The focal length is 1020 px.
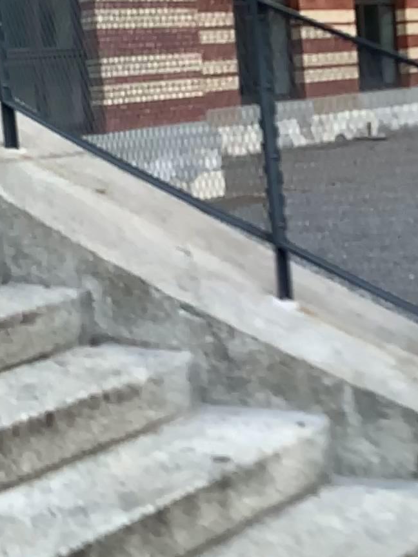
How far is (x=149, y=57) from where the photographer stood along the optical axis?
2.81 metres

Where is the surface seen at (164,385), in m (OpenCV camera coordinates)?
(-0.11, 0.25, 2.47)

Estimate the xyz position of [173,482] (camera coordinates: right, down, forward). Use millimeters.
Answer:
(-71, 411, 2132)

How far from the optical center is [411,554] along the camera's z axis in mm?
2103

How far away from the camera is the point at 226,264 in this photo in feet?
9.24

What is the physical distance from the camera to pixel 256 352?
2.48 meters

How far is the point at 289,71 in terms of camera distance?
8.53 ft

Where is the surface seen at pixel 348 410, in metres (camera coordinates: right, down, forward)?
(0.32, 0.30, 2.40)

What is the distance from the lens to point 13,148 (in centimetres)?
316

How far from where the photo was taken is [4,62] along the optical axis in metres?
3.17

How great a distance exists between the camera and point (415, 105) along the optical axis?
2523 millimetres

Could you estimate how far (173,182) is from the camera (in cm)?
285
